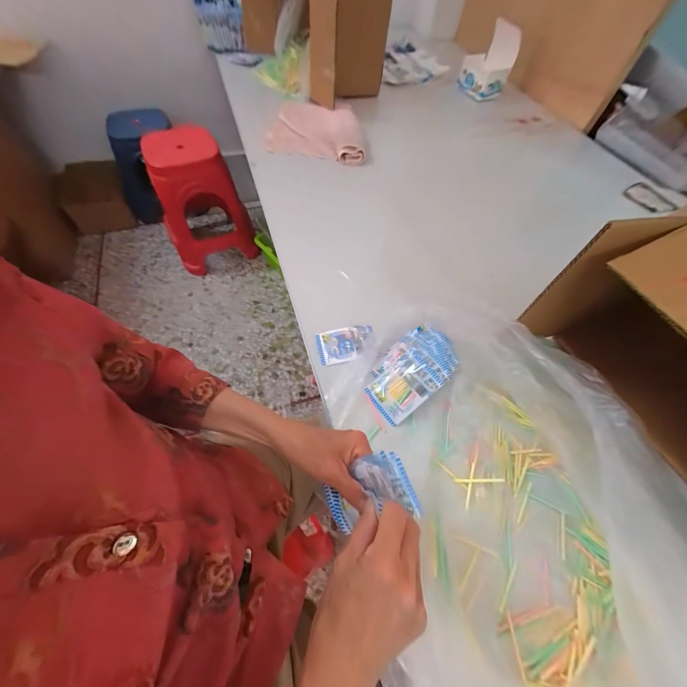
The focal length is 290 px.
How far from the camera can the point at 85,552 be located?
0.617ft

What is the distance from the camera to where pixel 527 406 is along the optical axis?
0.392 meters

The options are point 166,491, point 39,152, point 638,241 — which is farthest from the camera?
point 39,152

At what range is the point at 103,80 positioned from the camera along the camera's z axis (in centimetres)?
126.2

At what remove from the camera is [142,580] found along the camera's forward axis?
0.205 metres

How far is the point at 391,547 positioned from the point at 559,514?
0.333 m

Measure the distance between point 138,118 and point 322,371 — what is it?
1.418 meters

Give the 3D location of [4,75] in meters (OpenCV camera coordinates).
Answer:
(-1.298, -1.023, 1.128)

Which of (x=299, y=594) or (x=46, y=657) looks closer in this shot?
(x=46, y=657)

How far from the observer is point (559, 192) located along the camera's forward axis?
3.170ft

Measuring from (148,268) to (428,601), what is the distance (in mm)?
1557

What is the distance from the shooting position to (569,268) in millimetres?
377

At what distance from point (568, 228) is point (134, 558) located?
1.355 metres

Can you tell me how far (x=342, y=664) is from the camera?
7.72 inches

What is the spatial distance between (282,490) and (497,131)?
1160 mm

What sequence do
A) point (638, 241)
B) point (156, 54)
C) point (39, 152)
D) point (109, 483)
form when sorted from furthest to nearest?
point (39, 152)
point (156, 54)
point (638, 241)
point (109, 483)

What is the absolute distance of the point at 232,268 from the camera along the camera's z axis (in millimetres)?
1401

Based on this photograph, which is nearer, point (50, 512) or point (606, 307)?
point (50, 512)

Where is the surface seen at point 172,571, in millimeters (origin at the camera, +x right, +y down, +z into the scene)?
(-129, 172, 223)

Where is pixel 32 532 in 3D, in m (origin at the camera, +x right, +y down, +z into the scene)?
(-0.181, 0.110, 0.172)

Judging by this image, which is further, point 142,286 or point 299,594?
point 142,286

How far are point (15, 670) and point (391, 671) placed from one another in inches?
13.46

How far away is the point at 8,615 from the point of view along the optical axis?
15.5 cm
